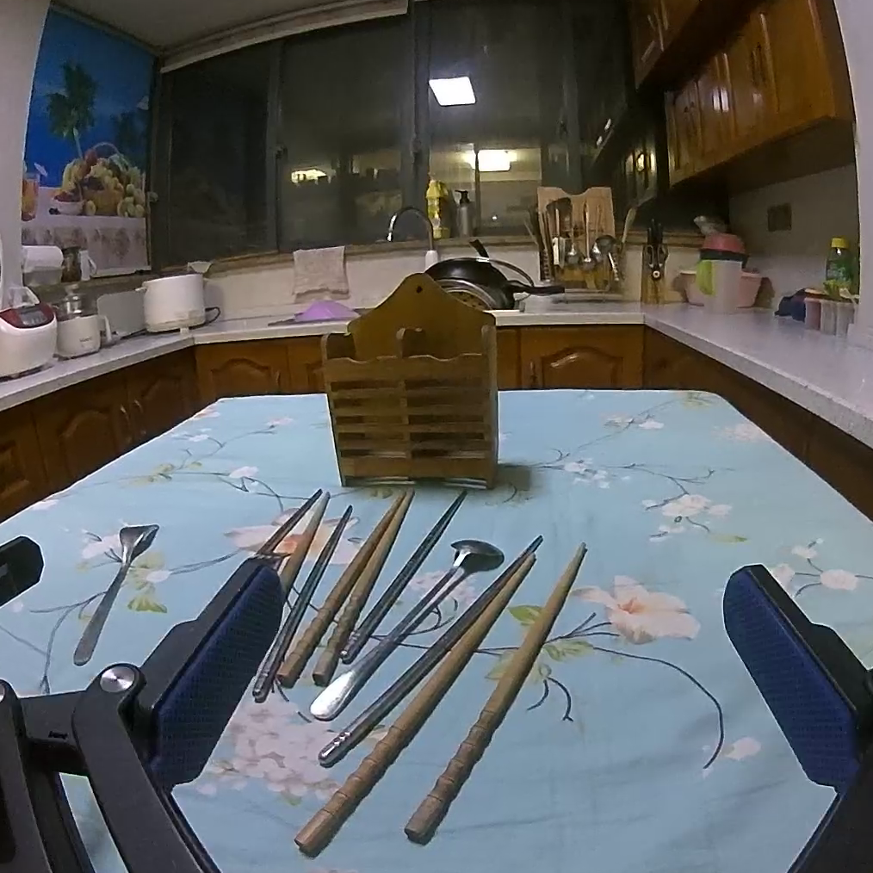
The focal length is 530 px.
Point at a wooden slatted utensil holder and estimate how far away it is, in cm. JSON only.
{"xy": [414, 368], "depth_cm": 43.6}
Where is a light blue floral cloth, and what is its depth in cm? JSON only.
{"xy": [640, 795], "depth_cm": 15.8}
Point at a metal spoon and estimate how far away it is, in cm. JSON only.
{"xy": [472, 554], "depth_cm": 34.9}
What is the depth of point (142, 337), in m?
1.565
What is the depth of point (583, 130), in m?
1.972
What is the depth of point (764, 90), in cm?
101.0
